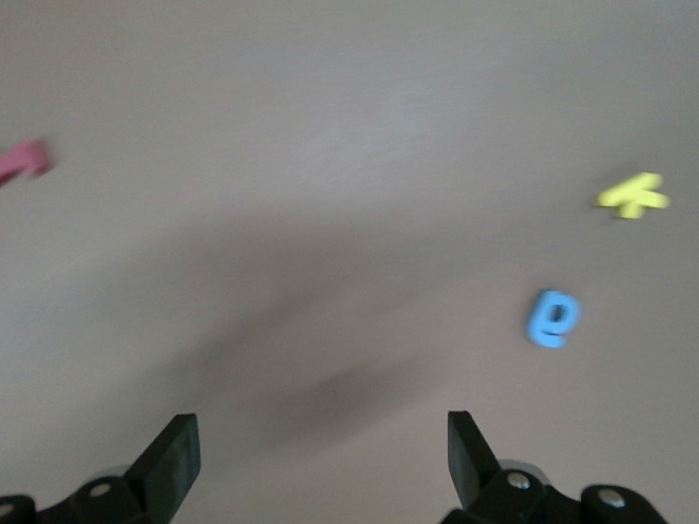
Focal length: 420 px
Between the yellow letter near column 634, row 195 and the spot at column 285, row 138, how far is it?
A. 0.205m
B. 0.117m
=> A. 0.205m
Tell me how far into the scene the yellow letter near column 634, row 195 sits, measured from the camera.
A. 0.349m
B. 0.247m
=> B. 0.247m
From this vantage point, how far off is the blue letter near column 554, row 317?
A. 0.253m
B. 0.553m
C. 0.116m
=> A. 0.253m
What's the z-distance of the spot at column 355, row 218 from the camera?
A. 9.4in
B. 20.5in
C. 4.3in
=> A. 9.4in
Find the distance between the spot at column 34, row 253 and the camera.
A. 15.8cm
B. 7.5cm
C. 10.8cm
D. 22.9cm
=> D. 22.9cm
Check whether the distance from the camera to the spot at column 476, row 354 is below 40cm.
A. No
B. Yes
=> B. Yes
